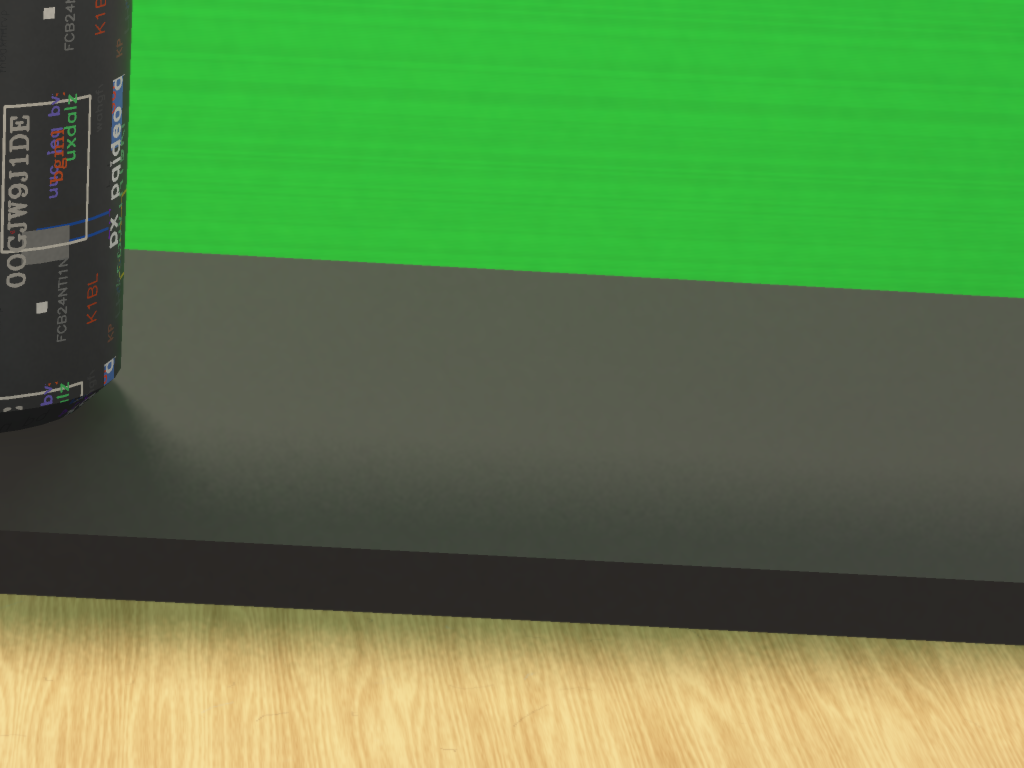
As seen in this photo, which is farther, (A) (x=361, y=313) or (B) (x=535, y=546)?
(A) (x=361, y=313)

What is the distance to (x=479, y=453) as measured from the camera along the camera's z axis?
0.644 meters

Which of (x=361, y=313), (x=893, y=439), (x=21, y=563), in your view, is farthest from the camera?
(x=361, y=313)

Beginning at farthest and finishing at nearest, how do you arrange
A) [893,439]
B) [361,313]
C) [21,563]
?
[361,313] > [893,439] > [21,563]

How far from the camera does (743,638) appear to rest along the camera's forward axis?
1338 mm

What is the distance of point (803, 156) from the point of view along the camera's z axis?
134.9cm

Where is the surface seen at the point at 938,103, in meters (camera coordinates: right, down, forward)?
(0.162, -0.107, 1.348)

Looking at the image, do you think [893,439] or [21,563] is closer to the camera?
[21,563]

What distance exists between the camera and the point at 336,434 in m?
0.650

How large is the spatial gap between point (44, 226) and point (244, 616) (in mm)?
712

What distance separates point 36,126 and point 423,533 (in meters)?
0.099

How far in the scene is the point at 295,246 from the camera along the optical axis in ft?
4.402

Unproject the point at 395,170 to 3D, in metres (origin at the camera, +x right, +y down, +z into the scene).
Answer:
(-0.044, -0.080, 1.336)

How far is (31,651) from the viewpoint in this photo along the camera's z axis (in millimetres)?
1281

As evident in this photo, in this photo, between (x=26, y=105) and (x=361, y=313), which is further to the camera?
(x=361, y=313)

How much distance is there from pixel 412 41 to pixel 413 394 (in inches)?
25.95

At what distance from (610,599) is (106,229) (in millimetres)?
119

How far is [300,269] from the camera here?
757 mm

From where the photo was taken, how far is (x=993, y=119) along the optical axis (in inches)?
53.22

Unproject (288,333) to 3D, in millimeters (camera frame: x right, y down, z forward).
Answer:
(-45, -10, 710)

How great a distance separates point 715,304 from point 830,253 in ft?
2.024

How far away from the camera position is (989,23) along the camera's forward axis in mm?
1340

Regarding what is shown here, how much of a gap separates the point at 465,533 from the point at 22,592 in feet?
0.246
